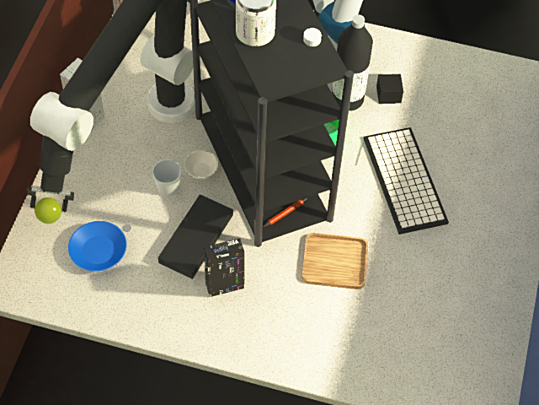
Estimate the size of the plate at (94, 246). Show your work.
Actual span ~ 13.8 cm
Edges: (68, 246), (125, 246)
Apparent span = 125 - 68 = 57 px
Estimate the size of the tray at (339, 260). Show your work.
Actual span ~ 15.2 cm
Edges: (304, 257), (366, 264)
Apparent span = sqrt((366 - 304)**2 + (264 - 257)**2) = 62 px
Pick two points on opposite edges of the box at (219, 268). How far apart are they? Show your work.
Actual span ~ 9.3 cm
Edges: (205, 272), (244, 262)
Apparent span = sqrt((244 - 205)**2 + (272 - 262)**2) = 40 px
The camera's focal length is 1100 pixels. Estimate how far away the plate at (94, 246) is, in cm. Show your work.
Depth = focal length * actual span / apparent span = 1100 * 13.8 / 57 = 266.3 cm
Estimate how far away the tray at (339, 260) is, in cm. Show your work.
Depth = focal length * actual span / apparent span = 1100 * 15.2 / 62 = 269.7 cm
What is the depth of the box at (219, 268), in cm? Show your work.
Depth = focal length * actual span / apparent span = 1100 * 9.3 / 40 = 255.8 cm
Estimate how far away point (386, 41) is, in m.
3.08
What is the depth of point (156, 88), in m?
2.87
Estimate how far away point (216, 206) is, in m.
2.73
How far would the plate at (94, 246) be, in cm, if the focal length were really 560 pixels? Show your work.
Depth = focal length * actual span / apparent span = 560 * 13.8 / 57 = 135.6 cm
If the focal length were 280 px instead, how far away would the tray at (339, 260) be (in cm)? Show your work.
Depth = focal length * actual span / apparent span = 280 * 15.2 / 62 = 68.6 cm
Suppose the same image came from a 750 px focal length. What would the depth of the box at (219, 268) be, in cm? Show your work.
Depth = focal length * actual span / apparent span = 750 * 9.3 / 40 = 174.4 cm
